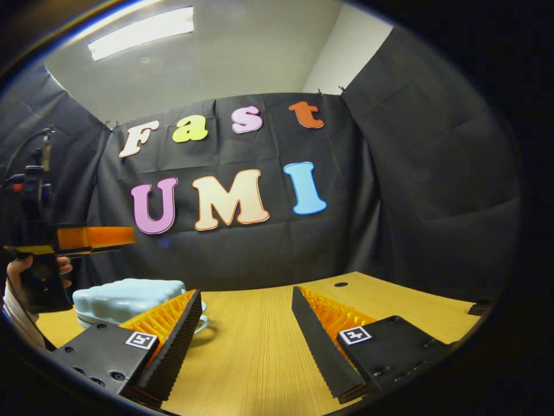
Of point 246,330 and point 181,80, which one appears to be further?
point 181,80

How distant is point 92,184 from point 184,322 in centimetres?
127.6

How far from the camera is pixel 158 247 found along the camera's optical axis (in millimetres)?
745

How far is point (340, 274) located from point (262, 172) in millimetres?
700

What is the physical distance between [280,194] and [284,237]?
0.238 metres

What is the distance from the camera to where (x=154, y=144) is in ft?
2.980

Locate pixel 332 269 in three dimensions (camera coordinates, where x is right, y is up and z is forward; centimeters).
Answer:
(27.6, -32.7, 81.0)

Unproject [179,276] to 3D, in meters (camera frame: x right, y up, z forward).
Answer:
(-0.452, -0.371, 0.723)

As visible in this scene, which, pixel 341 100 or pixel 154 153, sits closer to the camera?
pixel 154 153

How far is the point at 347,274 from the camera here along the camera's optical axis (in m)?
0.778

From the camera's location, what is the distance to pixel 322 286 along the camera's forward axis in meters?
0.654

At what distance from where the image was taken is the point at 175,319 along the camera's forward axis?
8.3 cm

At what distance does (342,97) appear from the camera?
115.7 cm

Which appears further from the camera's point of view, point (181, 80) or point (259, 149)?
point (181, 80)

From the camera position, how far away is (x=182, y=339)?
0.070 metres

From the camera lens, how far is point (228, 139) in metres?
0.989

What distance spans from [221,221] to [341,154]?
78.4cm
